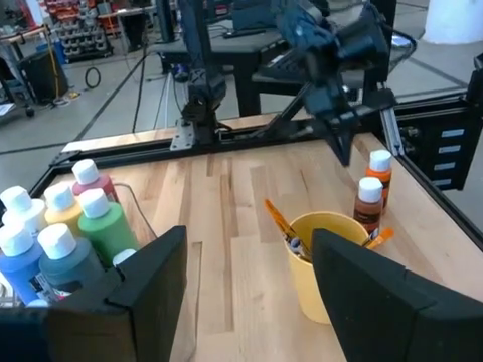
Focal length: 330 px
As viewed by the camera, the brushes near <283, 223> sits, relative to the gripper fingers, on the right.
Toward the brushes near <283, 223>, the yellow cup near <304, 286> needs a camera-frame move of 3 centimetres left, 7 centimetres up and 5 centimetres back.
